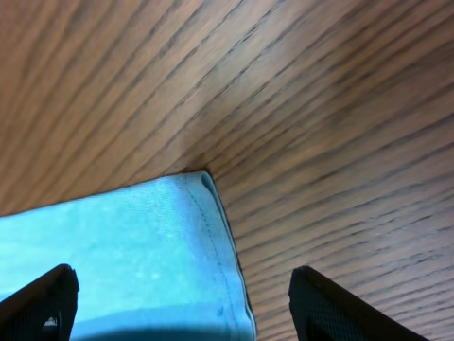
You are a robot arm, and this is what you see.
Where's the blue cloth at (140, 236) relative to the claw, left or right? Left
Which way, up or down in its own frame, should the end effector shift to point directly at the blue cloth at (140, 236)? Down
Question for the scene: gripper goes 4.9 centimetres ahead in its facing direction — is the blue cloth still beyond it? Yep
